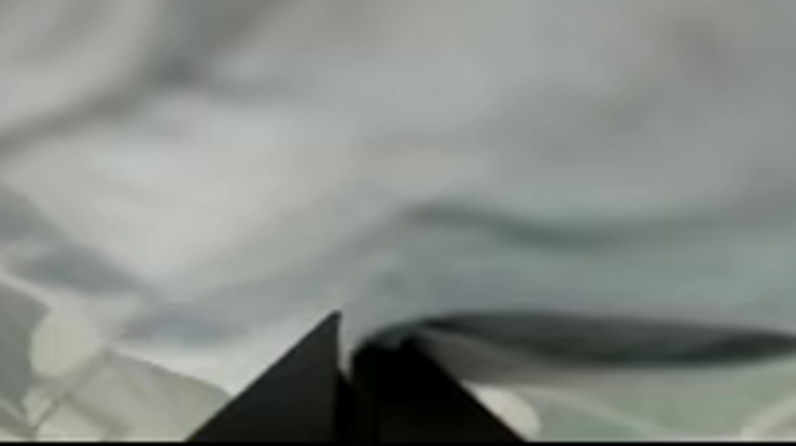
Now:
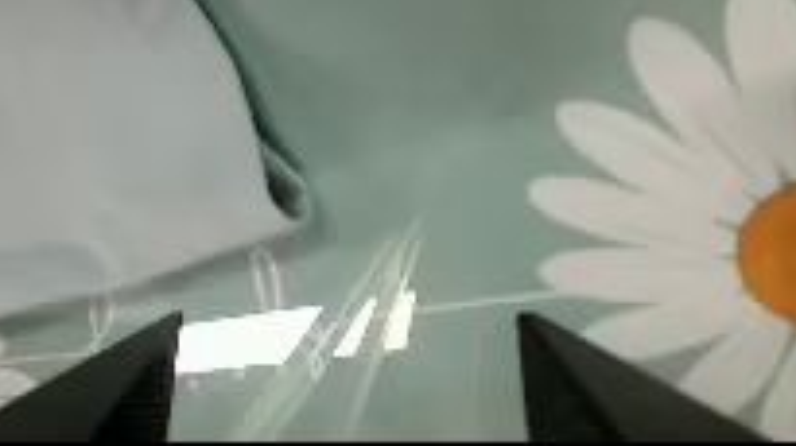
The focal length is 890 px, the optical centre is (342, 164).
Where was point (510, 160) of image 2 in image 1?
out of view
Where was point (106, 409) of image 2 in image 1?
on the gripper
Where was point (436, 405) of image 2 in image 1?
out of view
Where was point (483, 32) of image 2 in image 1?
out of view
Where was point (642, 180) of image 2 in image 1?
out of view
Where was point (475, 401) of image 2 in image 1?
out of view
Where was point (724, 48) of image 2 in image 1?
out of view
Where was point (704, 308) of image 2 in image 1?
out of view
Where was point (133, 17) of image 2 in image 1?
out of view
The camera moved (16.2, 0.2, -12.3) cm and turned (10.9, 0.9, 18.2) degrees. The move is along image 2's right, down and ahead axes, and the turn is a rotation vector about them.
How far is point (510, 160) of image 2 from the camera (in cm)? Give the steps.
In image 1: out of view, so can't triangulate
Depth by eye ≈ 19.8 cm
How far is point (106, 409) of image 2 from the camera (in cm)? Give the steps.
In image 1: it moves with the camera, so can't triangulate
Depth by eye ≈ 14.8 cm
